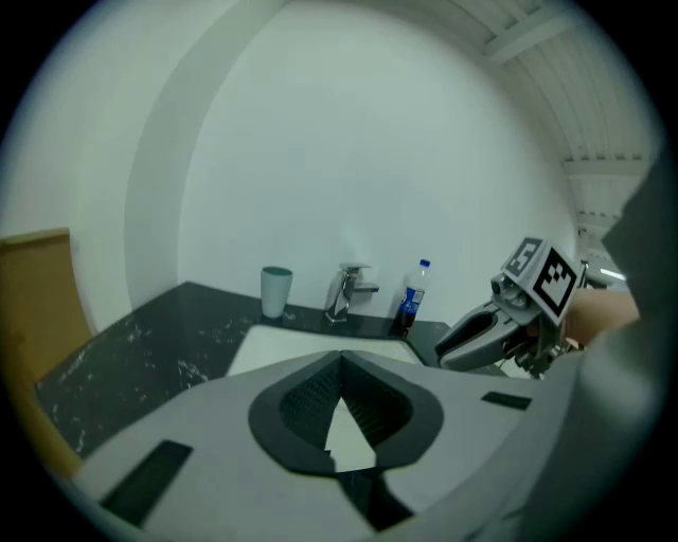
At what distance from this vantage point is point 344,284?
0.444m

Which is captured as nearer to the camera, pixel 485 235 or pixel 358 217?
pixel 358 217

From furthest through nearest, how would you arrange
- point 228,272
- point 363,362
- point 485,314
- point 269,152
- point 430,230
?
point 430,230, point 228,272, point 269,152, point 485,314, point 363,362

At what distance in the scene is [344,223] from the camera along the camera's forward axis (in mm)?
486

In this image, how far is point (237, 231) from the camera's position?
43.2cm

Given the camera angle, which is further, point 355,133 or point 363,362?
point 355,133

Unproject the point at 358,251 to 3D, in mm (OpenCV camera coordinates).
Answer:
(58, -67, 515)

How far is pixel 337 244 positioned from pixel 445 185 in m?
0.488

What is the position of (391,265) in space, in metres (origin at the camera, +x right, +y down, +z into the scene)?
(0.179, -0.024, 0.548)

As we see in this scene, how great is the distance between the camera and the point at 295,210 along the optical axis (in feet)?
1.477

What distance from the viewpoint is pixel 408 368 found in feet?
0.242

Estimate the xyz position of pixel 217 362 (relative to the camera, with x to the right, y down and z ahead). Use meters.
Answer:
(-0.223, 0.165, 0.224)

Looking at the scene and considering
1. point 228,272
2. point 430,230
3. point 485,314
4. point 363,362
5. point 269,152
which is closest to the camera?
point 363,362

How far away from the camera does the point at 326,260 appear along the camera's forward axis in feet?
1.652

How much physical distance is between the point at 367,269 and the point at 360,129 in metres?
0.475

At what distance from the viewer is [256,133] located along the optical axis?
14.57 inches

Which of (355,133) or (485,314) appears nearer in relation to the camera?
(485,314)

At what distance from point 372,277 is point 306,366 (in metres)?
0.486

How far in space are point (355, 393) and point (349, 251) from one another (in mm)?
448

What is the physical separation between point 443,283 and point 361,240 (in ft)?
1.349

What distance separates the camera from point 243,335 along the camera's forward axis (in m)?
0.315

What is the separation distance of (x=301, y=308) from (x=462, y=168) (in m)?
0.852

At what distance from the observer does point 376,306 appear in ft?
1.894
